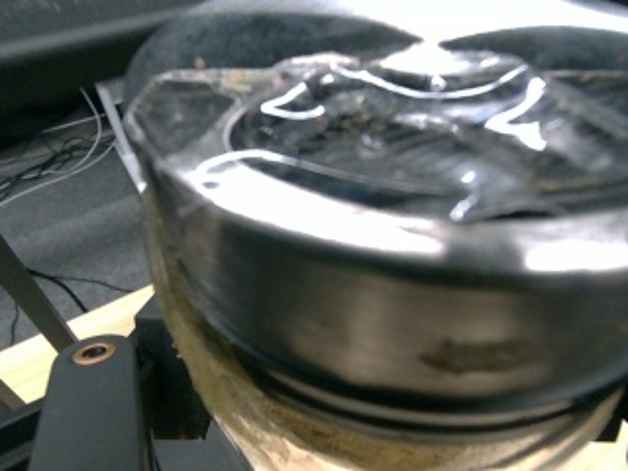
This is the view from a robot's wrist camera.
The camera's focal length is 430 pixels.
farther from viewpoint the spot at pixel (132, 203) vs the spot at pixel (89, 269) = the spot at pixel (132, 203)
the spot at pixel (118, 207) observed depth = 163 cm
camera range to the spot at pixel (106, 106) = 174 cm
the spot at pixel (122, 212) depth estimate = 160 cm
the spot at pixel (112, 260) to the spot at pixel (122, 212) straight line = 26 cm
true distance the spot at pixel (118, 207) to the spot at pixel (132, 203) = 5 cm
distance camera to the spot at pixel (12, 322) = 125 cm
lens-to-spot at pixel (112, 260) distance = 141 cm
